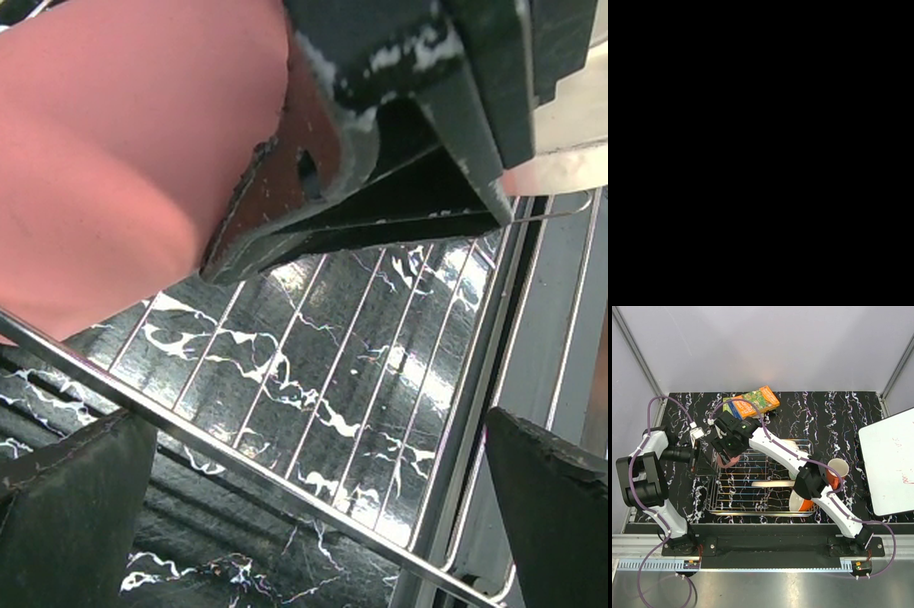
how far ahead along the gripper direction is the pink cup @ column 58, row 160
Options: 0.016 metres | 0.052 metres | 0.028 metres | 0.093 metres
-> 0.028 metres
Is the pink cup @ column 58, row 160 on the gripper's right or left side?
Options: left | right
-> left
